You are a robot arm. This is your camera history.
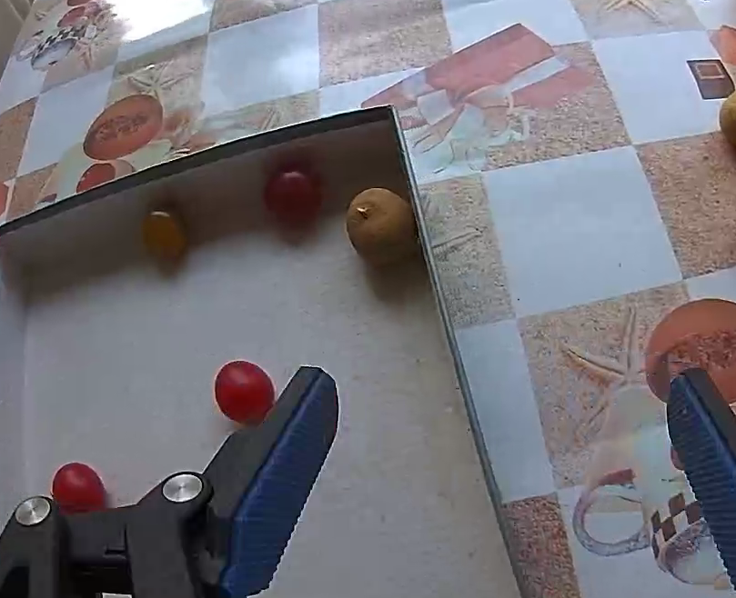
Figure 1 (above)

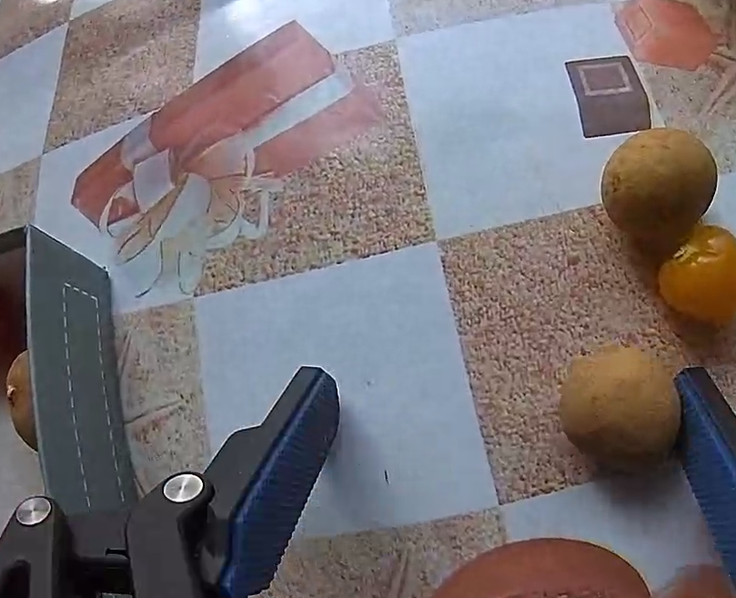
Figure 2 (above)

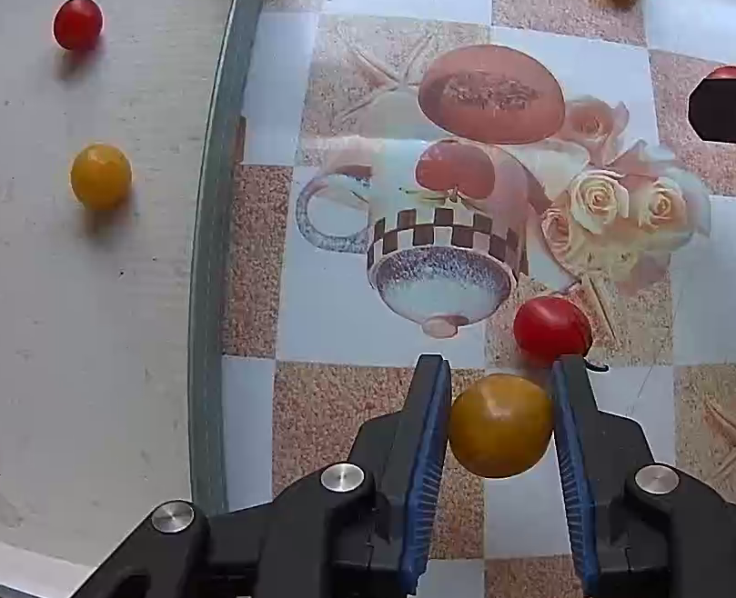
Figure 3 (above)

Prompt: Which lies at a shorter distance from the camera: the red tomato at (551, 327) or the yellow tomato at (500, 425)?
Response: yellow tomato

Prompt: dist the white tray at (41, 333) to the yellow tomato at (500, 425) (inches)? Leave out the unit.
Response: 6.2

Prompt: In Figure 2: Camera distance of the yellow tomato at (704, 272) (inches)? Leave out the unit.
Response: 3.9

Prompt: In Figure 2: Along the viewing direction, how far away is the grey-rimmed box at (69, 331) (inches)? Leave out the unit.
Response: 5.1

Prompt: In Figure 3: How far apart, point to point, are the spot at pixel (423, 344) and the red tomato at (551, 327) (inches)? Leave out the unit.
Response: 1.6

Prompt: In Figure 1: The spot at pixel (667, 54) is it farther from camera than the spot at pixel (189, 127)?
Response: No.

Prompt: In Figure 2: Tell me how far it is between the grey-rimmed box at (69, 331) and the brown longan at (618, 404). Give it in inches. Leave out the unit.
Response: 5.0

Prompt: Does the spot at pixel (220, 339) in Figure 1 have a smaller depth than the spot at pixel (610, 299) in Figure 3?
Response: No.

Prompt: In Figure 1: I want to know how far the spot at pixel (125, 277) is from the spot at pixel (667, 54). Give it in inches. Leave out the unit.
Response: 10.9

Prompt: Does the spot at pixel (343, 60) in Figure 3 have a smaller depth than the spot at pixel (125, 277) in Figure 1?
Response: Yes.

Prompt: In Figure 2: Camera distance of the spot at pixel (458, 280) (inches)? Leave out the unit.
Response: 5.2

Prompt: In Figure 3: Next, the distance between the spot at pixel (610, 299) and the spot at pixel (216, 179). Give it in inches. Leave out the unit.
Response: 5.2

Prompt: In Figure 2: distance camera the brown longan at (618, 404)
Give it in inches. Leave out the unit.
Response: 3.8

